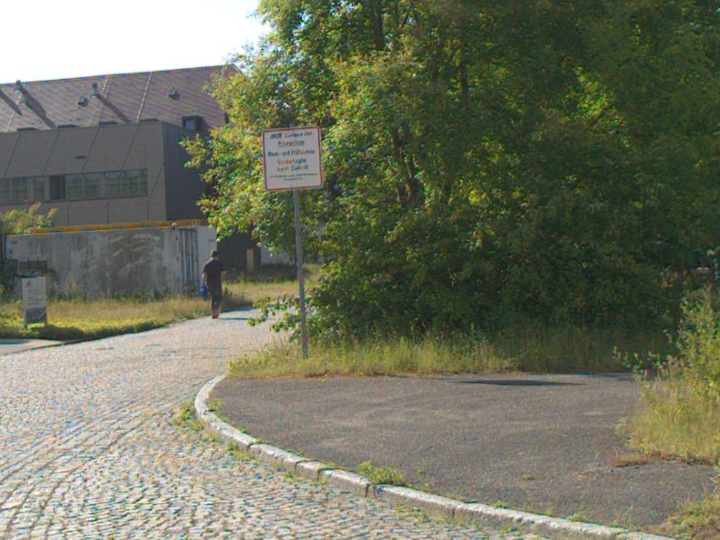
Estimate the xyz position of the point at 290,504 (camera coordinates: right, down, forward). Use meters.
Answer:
(-0.44, 1.41, 9.17)

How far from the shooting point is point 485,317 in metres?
19.2

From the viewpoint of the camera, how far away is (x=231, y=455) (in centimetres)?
1149

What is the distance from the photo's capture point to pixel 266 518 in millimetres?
8619

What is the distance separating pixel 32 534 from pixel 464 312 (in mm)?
10912

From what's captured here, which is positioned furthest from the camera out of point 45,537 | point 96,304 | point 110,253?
point 110,253

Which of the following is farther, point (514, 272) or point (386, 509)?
point (514, 272)

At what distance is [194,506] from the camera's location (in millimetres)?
9231

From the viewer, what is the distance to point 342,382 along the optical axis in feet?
53.4

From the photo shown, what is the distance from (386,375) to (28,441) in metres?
5.55

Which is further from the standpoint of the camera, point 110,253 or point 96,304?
point 110,253

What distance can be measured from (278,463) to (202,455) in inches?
38.6

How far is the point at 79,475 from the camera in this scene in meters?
10.6

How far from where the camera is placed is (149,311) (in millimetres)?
37816

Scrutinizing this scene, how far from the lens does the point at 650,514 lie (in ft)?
25.9

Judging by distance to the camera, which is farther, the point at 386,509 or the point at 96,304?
the point at 96,304

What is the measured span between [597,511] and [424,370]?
941cm

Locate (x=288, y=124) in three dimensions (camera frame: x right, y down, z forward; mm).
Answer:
(-1126, -2172, 22637)

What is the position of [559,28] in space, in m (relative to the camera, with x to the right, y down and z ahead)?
(2.69, -3.13, 20.11)

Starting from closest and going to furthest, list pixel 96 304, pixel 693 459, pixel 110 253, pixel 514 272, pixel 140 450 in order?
pixel 693 459 → pixel 140 450 → pixel 514 272 → pixel 96 304 → pixel 110 253

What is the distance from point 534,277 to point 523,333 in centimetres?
89

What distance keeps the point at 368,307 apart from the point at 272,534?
484 inches

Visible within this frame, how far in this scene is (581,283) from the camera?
1901 cm
